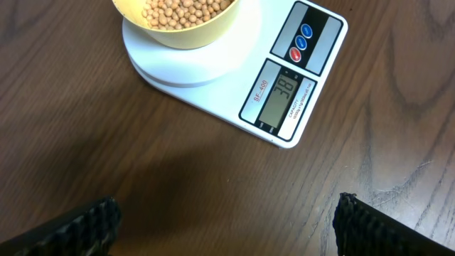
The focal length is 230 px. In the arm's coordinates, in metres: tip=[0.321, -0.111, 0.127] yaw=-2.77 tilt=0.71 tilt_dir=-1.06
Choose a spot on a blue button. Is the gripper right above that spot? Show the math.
Blue button: pixel (306, 30)
Going straight down, the gripper lands at: (243, 196)
Error right in the picture: about 0.065 m
Error up in the picture: about 0.164 m
Picture right, in the arm's axes = (cos(yaw), sin(yaw)) = (cos(-2.77), sin(-2.77)) = (-0.932, -0.363)
Picture up, in the arm's axes = (-sin(yaw), cos(yaw)) = (0.363, -0.932)
Move = error right * picture right + error up * picture up = 0.065 * (-0.932, -0.363) + 0.164 * (0.363, -0.932) = (-0.001, -0.176) m
Goal = tip + move = (0.321, -0.111) + (-0.001, -0.176) = (0.320, -0.287) m
Length of the move = sqrt((-0.001)^2 + (-0.176)^2) = 0.176 m
Lined up (within 0.02 m)? 0.176 >= 0.02, so no
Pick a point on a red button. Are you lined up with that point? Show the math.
Red button: pixel (296, 52)
Going straight down, the gripper lands at: (243, 196)
Error right in the picture: about 0.054 m
Error up in the picture: about 0.139 m
Picture right, in the arm's axes = (cos(yaw), sin(yaw)) = (cos(-2.77), sin(-2.77)) = (-0.932, -0.363)
Picture up, in the arm's axes = (-sin(yaw), cos(yaw)) = (0.363, -0.932)
Move = error right * picture right + error up * picture up = 0.054 * (-0.932, -0.363) + 0.139 * (0.363, -0.932) = (0.000, -0.149) m
Goal = tip + move = (0.321, -0.111) + (0.000, -0.149) = (0.321, -0.260) m
Length of the move = sqrt(0.000^2 + (-0.149)^2) = 0.149 m
Lined up (within 0.02 m)? 0.149 >= 0.02, so no
